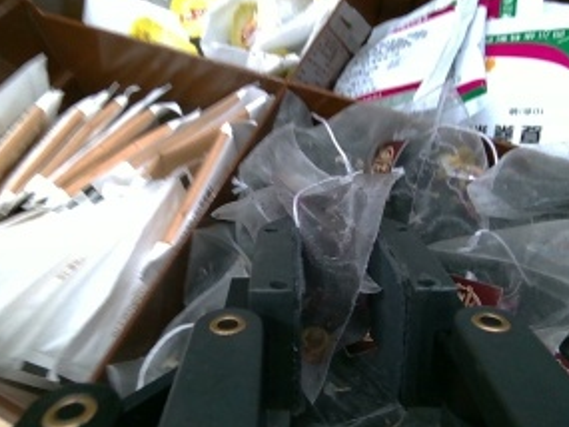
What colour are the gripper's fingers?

The gripper's fingers are a dark grey-green, almost black.

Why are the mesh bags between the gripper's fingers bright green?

The mesh bags aren't bright green; they are a sheer whitish grey.

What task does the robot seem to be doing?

Picking up a sheer drawstring bag

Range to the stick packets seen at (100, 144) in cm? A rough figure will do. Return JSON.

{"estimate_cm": 16}

